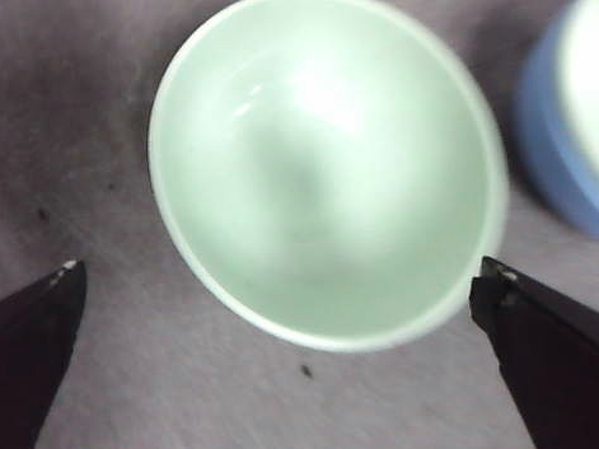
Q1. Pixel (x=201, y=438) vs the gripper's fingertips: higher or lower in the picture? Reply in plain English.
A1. In the picture, pixel (x=201, y=438) appears lower than the gripper's fingertips.

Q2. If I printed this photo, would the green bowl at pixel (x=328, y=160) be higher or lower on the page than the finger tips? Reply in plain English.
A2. In the photo, the green bowl at pixel (x=328, y=160) appears higher than the finger tips.

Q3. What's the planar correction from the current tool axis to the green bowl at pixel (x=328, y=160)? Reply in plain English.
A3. Move 2.2 cm right and 2.3 cm down.

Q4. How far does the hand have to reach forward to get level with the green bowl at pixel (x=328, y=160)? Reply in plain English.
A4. The green bowl at pixel (x=328, y=160): 14.0 cm.

